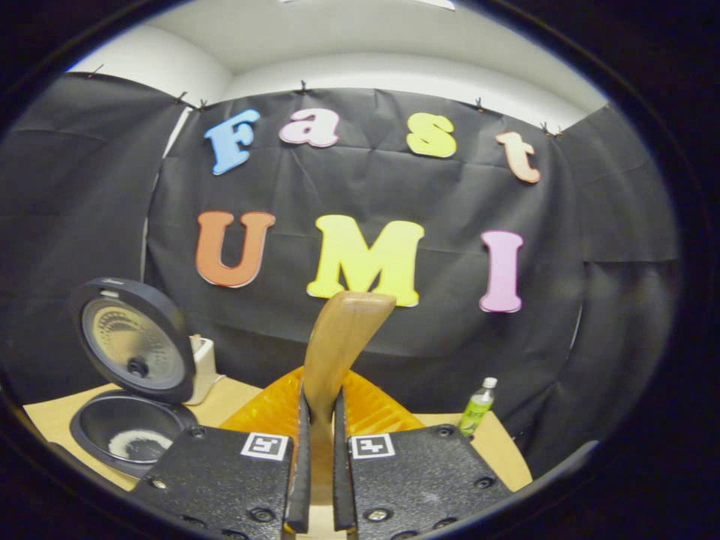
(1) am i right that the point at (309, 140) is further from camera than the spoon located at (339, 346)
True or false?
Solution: True
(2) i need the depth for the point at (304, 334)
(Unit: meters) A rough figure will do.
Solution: ~0.76 meters
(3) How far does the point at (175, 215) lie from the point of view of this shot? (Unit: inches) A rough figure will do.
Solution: ~29 inches
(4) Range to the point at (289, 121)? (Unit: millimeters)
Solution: ~812 millimeters
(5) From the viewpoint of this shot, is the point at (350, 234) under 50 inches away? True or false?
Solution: True
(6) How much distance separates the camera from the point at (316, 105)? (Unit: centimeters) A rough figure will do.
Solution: ~82 centimeters
